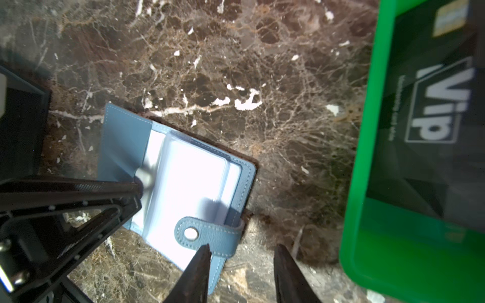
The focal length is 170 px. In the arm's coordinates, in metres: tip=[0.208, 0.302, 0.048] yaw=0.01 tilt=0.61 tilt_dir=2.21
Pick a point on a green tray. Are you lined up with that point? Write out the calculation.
Green tray: pixel (410, 256)
Where the gripper would land, going straight down: (256, 229)
Error right in the image ~ 0.082 m
Error up in the image ~ 0.005 m, after correcting for the viewing angle (in raw pixels, the point is below the landing spot)
Image right, in the arm's axes = (cos(yaw), sin(yaw)) = (cos(0.01), sin(0.01)) = (1.000, 0.010)
Image up, in the arm's axes = (-sin(yaw), cos(yaw)) = (-0.010, 1.000)
Move = error right * image right + error up * image up = 0.082 * (1.000, 0.010) + 0.005 * (-0.010, 1.000) = (0.082, 0.006) m
Goal = tip + move = (0.208, 0.302) + (0.082, 0.006) = (0.290, 0.308) m
Distance to move = sqrt(0.082**2 + 0.006**2) = 0.082 m
Lined up (within 0.02 m)? 0.082 >= 0.02, so no
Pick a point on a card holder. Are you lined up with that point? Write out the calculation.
Card holder: pixel (196, 180)
Where the gripper would land, going straight down: (256, 229)
Error right in the image ~ -0.047 m
Error up in the image ~ 0.034 m
Image right, in the arm's axes = (cos(yaw), sin(yaw)) = (cos(0.01), sin(0.01)) = (1.000, 0.010)
Image up, in the arm's axes = (-sin(yaw), cos(yaw)) = (-0.010, 1.000)
Move = error right * image right + error up * image up = -0.047 * (1.000, 0.010) + 0.034 * (-0.010, 1.000) = (-0.047, 0.034) m
Goal = tip + move = (0.208, 0.302) + (-0.047, 0.034) = (0.161, 0.336) m
Distance to move = sqrt((-0.047)**2 + 0.034**2) = 0.058 m
Lined up (within 0.02 m)? 0.058 >= 0.02, so no
